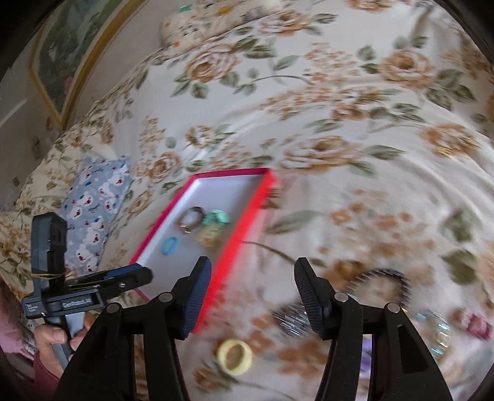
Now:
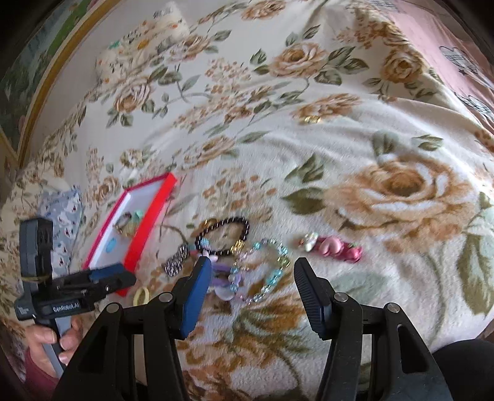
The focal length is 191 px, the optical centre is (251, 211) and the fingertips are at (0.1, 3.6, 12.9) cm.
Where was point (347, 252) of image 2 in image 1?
out of view
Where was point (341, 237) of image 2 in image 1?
[483, 316]
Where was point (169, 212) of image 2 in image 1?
[273, 228]
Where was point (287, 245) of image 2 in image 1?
[447, 320]
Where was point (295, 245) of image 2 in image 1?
[452, 319]
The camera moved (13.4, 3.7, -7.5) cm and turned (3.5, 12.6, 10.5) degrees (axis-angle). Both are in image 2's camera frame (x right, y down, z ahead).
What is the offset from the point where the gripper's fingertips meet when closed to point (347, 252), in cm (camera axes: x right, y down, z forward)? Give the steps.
In image 1: out of view, so can't triangulate
Depth ≈ 14.1 cm
Right of the camera ≈ 8.0 cm
Down from the camera ≈ 3.4 cm
From the fingertips = (right, down, depth) - fingertips = (8.0, 3.4, 14.1) - (0.1, 3.6, 12.9) = (7.9, -0.2, 1.2) cm
Between the fingers? no
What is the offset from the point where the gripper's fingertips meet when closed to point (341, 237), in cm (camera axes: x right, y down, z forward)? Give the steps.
In image 1: (483, 316)
Lens distortion: too large to triangulate
Depth ≈ 16.1 cm
Right of the camera ≈ 8.4 cm
Down from the camera ≈ 2.4 cm
From the fingertips = (right, down, depth) - fingertips = (8.4, 2.4, 16.1) - (0.1, 3.6, 12.9) = (8.3, -1.2, 3.2) cm
Between the fingers? no
